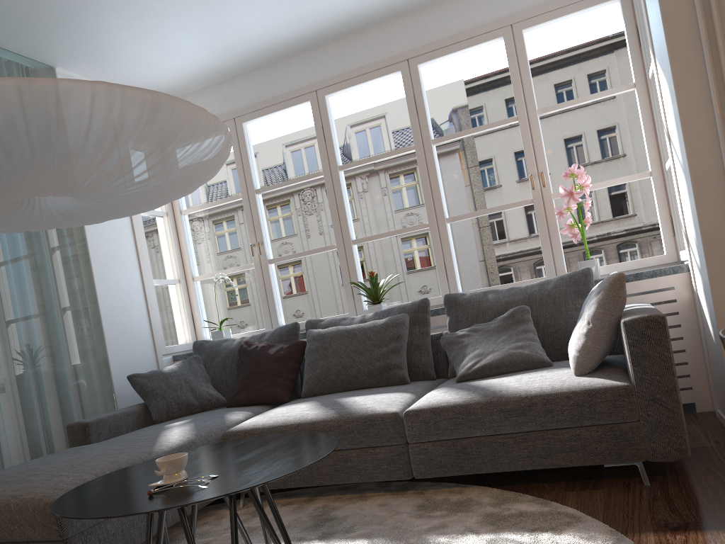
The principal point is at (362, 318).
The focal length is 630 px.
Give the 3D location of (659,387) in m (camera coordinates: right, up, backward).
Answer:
(1.12, -0.26, -2.37)

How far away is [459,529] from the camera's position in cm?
229

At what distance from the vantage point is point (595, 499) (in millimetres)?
2381

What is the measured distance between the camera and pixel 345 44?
4329 millimetres

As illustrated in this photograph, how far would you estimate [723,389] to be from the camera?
2.92 m

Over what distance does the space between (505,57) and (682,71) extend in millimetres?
25713

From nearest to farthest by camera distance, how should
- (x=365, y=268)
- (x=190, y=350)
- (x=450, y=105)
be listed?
(x=190, y=350) < (x=450, y=105) < (x=365, y=268)

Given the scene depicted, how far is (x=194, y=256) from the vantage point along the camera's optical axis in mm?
41247

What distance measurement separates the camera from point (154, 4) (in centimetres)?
354

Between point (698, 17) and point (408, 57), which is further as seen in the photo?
point (408, 57)

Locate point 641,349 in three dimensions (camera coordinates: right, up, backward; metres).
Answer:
(1.06, -0.12, -2.38)

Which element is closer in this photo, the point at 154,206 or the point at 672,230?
the point at 154,206

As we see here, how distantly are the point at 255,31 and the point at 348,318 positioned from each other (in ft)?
6.47

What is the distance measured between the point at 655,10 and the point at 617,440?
2.00 meters

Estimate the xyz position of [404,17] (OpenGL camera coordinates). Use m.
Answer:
(0.28, 2.01, -4.17)

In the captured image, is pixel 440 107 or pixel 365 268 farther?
pixel 365 268

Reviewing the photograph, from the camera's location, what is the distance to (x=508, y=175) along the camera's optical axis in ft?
188

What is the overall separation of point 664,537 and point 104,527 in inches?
77.5

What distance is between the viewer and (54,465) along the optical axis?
2.73m

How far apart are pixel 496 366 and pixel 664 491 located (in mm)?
935

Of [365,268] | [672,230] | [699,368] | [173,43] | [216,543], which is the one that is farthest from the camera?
[365,268]

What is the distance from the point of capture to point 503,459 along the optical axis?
8.50 feet

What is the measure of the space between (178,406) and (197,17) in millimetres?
2338
